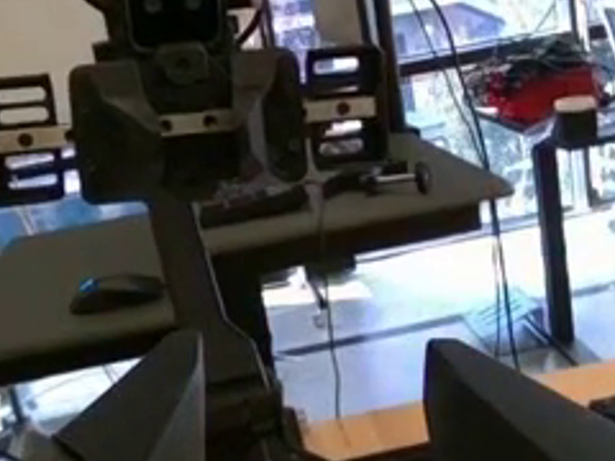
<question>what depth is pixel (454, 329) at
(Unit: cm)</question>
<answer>300.2cm</answer>
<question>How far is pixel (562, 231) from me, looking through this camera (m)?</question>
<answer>2.669m</answer>
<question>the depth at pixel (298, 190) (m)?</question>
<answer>1.164m</answer>
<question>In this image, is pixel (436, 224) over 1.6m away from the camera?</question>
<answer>nope</answer>
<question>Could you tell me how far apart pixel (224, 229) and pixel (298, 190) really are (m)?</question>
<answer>0.131m</answer>
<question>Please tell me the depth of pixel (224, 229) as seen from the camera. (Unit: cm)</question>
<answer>109.4cm</answer>
